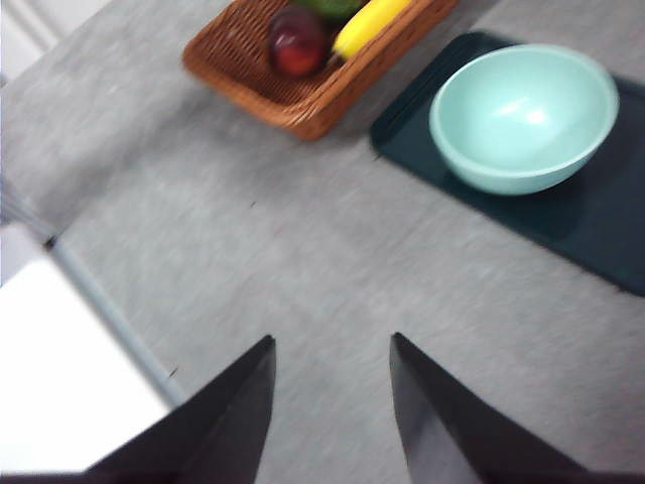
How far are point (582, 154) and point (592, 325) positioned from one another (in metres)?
0.111

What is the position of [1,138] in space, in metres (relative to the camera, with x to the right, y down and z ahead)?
(-0.431, -0.134, 0.595)

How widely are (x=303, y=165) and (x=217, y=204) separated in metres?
0.091

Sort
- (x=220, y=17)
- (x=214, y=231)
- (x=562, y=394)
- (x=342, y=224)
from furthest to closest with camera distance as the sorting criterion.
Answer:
(x=220, y=17), (x=214, y=231), (x=342, y=224), (x=562, y=394)

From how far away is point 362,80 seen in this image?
424 millimetres

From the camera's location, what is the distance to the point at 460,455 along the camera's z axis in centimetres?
7.2

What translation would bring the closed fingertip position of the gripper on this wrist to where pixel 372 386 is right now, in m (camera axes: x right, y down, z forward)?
(0.028, 0.071, 0.192)

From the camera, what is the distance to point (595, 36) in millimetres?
414

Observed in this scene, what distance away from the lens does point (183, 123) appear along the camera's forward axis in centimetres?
51.0

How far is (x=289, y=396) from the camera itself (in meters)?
0.327

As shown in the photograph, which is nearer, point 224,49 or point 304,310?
point 304,310

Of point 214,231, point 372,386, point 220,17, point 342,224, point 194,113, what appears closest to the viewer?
point 372,386

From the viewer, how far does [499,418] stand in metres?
0.080

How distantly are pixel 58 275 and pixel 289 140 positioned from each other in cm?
26.3

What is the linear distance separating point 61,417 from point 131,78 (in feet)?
1.350

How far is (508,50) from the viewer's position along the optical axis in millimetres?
359

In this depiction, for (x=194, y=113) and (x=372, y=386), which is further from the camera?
(x=194, y=113)

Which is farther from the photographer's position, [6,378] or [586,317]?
[6,378]

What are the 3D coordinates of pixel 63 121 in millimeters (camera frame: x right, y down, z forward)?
(-335, -150, 574)

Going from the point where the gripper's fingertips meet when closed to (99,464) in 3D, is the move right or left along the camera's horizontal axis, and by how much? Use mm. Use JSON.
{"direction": "left", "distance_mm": 36}

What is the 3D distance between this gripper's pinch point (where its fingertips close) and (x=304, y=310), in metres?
0.236

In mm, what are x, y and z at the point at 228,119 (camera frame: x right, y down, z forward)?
(-111, -131, 492)

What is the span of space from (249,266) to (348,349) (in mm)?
117

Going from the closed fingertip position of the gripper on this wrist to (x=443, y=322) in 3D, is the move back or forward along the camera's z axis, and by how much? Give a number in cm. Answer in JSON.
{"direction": "forward", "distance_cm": 20.0}

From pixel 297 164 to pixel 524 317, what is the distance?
0.240 m

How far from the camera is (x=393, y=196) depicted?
15.25 inches

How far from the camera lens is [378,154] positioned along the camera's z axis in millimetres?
413
